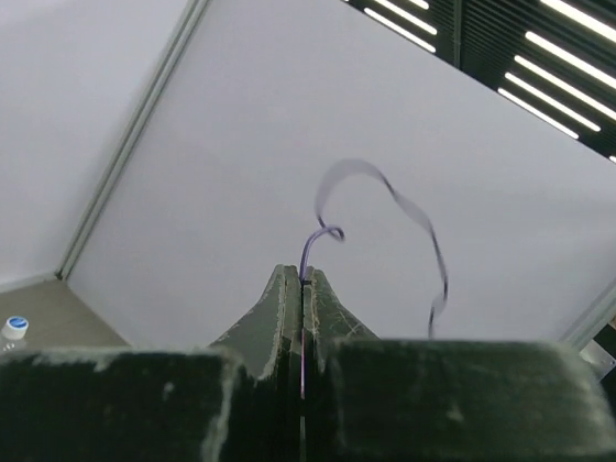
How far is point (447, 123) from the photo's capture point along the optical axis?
813mm

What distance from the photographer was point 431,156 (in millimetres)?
831

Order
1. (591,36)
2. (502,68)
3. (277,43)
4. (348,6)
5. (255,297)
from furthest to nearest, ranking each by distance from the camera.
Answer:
(502,68) > (591,36) > (255,297) > (277,43) > (348,6)

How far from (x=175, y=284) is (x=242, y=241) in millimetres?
216

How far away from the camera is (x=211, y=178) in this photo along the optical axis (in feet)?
3.246

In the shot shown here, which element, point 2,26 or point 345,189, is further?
point 345,189

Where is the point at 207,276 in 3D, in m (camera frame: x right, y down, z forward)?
(-0.238, 0.107, 1.024)

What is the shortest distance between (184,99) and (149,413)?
104.2 centimetres

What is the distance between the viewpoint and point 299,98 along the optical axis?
90.0 centimetres

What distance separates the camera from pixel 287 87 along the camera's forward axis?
0.904 metres

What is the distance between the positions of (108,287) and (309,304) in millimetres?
1147

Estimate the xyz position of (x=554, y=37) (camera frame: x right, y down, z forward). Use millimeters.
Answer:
(1606, -1256, 2742)

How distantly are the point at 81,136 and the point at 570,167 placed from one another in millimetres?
975

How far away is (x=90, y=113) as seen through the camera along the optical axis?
0.903 m

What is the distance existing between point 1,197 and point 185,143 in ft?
1.254

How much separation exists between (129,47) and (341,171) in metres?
0.503

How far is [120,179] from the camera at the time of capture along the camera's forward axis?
1.069 meters

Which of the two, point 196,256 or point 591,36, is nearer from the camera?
point 196,256

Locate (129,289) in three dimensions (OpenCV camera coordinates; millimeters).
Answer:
(-455, 149, 1101)

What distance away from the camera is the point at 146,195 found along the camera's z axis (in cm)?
105.0

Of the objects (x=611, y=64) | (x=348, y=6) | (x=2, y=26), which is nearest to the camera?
(x=2, y=26)

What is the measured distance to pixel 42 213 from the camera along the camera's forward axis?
97.5 cm

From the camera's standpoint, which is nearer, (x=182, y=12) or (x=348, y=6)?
(x=348, y=6)
